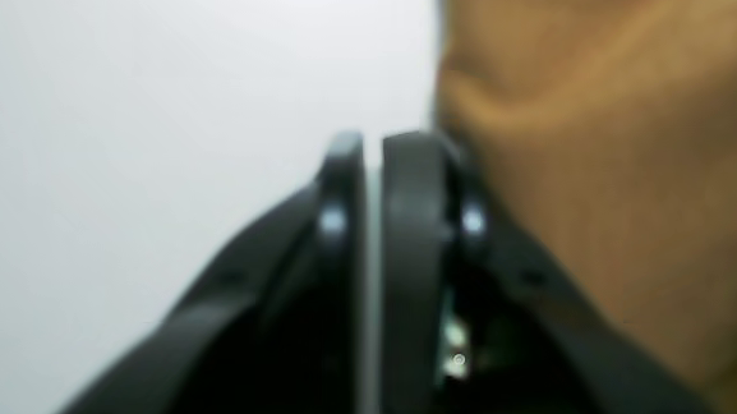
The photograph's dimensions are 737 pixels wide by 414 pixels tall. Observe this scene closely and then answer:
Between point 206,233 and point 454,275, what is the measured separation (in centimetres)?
4.7

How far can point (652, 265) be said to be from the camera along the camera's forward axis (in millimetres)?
121

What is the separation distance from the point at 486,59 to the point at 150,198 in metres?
0.07

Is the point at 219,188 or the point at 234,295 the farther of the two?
the point at 219,188

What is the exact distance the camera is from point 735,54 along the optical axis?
0.415ft

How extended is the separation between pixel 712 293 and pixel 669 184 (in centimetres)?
2.1

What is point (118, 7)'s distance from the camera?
0.398 ft

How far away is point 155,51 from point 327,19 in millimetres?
30

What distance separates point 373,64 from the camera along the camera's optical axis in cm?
12.6

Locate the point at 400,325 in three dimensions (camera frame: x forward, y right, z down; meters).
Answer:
(0.100, 0.005, 0.017)

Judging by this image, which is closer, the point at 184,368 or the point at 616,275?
the point at 184,368

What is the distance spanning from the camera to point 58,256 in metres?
0.12

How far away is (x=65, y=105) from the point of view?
12.1 cm

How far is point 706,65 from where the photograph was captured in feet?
0.41

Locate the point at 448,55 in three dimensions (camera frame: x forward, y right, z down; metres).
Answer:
(0.127, 0.015, -0.028)

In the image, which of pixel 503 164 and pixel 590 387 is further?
pixel 503 164

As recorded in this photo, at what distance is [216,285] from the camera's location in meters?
0.09

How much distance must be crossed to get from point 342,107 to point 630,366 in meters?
0.07

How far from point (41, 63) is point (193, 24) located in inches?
1.04

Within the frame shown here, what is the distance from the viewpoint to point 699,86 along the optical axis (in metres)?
0.13

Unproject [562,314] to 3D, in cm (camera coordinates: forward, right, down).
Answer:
(8.0, 2.3, 1.3)
